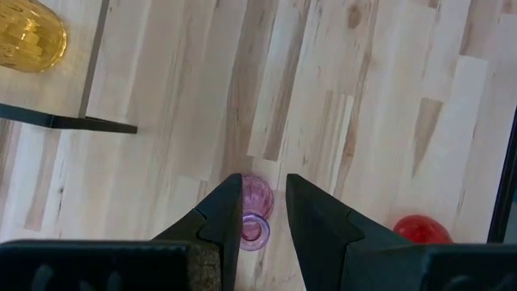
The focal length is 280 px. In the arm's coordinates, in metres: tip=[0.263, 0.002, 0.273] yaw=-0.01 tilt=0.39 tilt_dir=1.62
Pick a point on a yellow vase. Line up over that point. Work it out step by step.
Yellow vase: pixel (15, 32)
Spot straight below the gripper: (255, 159)
Error right in the picture ~ -0.174 m
Error up in the picture ~ 0.097 m
Picture right, in the arm's axes = (cos(yaw), sin(yaw)) = (cos(-0.01), sin(-0.01)) = (1.000, -0.010)
Picture up, in the arm's axes = (-sin(yaw), cos(yaw)) = (0.010, 1.000)
Move = error right * picture right + error up * picture up = -0.174 * (1.000, -0.010) + 0.097 * (0.010, 1.000) = (-0.173, 0.099) m
Target = tip + move = (0.263, 0.002) + (-0.173, 0.099) = (0.090, 0.101) m
Length of the move = sqrt((-0.173)**2 + 0.099**2) = 0.199 m
Lined up to begin with (within 0.02 m)? 0.199 >= 0.02, so no
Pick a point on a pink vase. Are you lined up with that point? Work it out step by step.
Pink vase: pixel (256, 191)
Spot straight below the gripper: (255, 159)
Error right in the picture ~ 0.001 m
Error up in the picture ~ -0.045 m
Picture right, in the arm's axes = (cos(yaw), sin(yaw)) = (cos(-0.01), sin(-0.01)) = (1.000, -0.010)
Picture up, in the arm's axes = (-sin(yaw), cos(yaw)) = (0.010, 1.000)
Move = error right * picture right + error up * picture up = 0.001 * (1.000, -0.010) + (-0.045) * (0.010, 1.000) = (0.001, -0.045) m
Target = tip + move = (0.263, 0.002) + (0.001, -0.045) = (0.264, -0.043) m
Length of the move = sqrt(0.001**2 + (-0.045)**2) = 0.045 m
Lined up (within 0.02 m)? 0.045 >= 0.02, so no
